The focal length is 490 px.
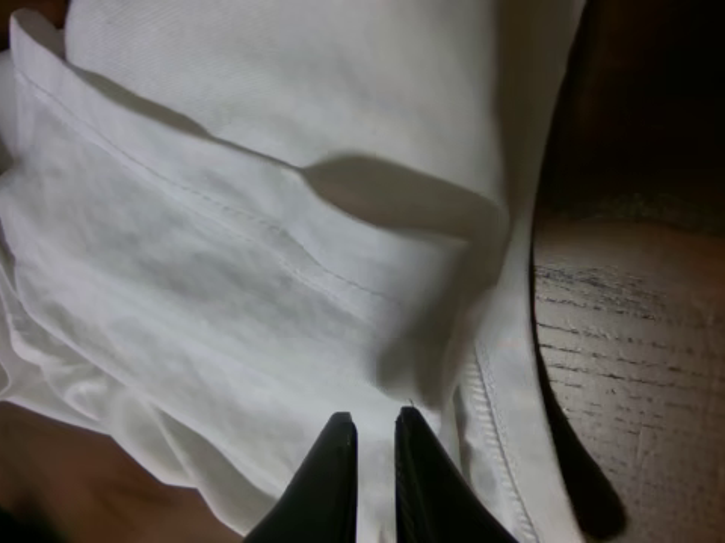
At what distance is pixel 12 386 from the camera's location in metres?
0.25

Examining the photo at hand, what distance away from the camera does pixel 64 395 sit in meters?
0.23

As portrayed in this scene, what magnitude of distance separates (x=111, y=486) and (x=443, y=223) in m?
0.32

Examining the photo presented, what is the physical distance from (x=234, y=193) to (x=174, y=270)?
0.04 meters

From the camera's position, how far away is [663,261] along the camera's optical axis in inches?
3.83

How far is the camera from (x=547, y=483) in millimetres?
131

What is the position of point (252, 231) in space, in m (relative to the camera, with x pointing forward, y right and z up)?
(0.137, -0.030, 0.011)

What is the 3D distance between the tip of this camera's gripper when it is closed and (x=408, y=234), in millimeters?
47

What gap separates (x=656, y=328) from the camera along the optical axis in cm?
10.4

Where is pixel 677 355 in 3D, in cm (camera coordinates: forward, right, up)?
(10.4, 6.8, -1.8)

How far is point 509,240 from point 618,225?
0.02 m

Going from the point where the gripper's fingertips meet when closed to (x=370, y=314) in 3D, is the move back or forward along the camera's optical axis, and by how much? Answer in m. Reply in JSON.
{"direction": "forward", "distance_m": 0.028}

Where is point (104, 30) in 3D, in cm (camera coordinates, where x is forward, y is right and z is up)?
(14.0, -7.4, 6.9)

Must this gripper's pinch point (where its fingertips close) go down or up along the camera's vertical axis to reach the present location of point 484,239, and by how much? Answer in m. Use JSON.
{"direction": "up", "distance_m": 0.042}

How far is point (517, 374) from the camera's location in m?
0.12

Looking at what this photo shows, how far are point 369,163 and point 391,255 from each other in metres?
0.02

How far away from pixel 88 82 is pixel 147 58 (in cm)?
2.7

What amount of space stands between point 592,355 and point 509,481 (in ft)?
0.15

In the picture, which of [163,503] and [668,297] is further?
[163,503]

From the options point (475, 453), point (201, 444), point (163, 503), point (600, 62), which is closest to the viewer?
point (600, 62)

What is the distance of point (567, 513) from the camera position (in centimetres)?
13.2

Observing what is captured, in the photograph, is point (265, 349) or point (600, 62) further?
point (265, 349)

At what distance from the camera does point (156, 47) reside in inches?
5.20

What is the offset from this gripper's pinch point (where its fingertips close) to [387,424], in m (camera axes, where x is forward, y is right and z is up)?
(0.038, 0.005, -0.007)

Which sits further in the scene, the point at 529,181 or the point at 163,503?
the point at 163,503

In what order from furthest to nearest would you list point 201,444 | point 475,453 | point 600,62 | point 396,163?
point 201,444
point 475,453
point 396,163
point 600,62

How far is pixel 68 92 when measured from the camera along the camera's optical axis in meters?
0.15
